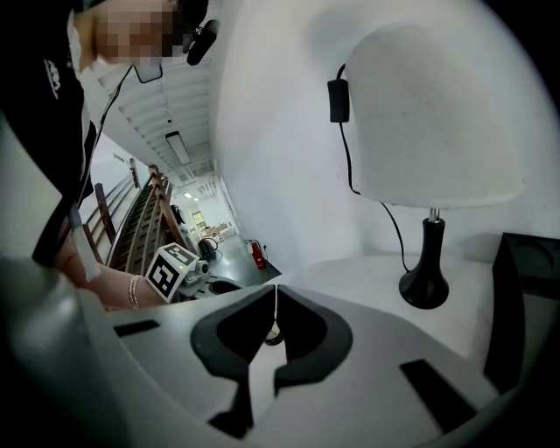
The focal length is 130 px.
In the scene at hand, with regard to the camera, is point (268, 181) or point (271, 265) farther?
point (271, 265)

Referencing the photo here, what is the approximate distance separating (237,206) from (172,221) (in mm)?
1333

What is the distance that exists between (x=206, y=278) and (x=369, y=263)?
1.249 ft

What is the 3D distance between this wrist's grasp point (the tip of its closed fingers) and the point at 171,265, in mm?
168

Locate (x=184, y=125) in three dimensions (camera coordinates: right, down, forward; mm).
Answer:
(-1546, -1561, 1616)

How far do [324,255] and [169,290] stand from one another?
605mm

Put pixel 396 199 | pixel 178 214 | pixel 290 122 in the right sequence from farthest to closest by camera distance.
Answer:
pixel 178 214 > pixel 290 122 > pixel 396 199

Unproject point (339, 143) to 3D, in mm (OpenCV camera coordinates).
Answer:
(175, -215, 317)

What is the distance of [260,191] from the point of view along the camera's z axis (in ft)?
3.305

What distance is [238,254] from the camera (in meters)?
2.816

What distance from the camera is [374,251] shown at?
346mm

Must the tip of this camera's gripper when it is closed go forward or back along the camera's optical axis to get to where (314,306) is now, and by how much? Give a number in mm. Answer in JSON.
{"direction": "back", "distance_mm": 34}

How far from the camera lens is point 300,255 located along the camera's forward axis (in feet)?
2.780

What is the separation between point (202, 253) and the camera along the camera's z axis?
10.689ft

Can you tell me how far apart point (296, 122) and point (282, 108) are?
101 millimetres

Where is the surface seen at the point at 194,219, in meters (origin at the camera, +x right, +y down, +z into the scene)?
(-2.929, -0.017, 4.191)

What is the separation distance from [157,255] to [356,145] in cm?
48.4

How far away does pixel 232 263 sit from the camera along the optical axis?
249.5cm

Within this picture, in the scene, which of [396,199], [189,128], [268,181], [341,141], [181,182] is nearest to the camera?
[396,199]

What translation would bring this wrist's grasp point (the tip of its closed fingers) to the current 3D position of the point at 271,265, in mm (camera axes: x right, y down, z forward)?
(-82, 635, 1793)

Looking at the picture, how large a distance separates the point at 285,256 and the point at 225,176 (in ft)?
5.944

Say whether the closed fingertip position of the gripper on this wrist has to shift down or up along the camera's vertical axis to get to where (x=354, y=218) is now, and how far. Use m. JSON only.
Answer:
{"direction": "up", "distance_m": 0.057}

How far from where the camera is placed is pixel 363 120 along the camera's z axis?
106 millimetres

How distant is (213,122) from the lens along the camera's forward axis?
1.487m

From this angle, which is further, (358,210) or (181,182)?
(181,182)

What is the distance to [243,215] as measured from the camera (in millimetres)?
2028

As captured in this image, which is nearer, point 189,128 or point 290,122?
point 290,122
